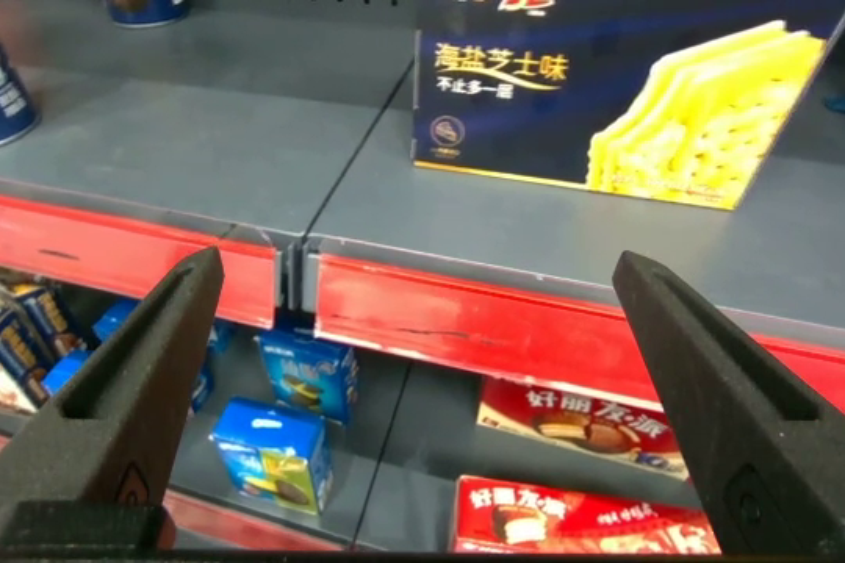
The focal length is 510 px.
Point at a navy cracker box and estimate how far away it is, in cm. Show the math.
Position in the image: (615, 96)
Opposite edges: (415, 104), (794, 104)
Apparent span = 794 - 415 = 379 px
Actual span: about 17.8 cm
Distance = focal length * actual span / apparent span = 510 * 17.8 / 379 = 24.0 cm
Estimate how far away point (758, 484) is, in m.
0.076
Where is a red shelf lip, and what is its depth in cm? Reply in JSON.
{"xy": [91, 249], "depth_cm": 27.7}
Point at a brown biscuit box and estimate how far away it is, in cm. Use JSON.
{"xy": [609, 429], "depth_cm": 57.3}
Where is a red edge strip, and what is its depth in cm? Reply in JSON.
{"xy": [205, 518], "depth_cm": 55.9}
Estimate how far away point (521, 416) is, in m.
0.609
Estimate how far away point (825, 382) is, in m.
0.211
